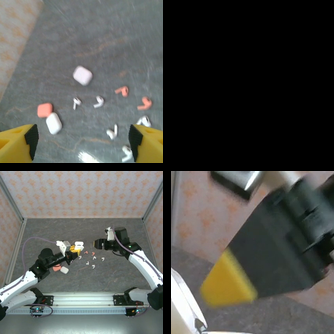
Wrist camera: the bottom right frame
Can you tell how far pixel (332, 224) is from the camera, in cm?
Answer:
About 19.8 centimetres.
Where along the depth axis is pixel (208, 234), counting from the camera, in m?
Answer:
About 0.866 metres.
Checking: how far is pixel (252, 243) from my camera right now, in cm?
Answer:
About 18.4 centimetres.
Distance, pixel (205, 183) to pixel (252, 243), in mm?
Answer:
About 679 millimetres.
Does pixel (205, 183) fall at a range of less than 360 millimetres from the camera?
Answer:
No.
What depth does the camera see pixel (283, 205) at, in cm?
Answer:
About 19.5 centimetres.
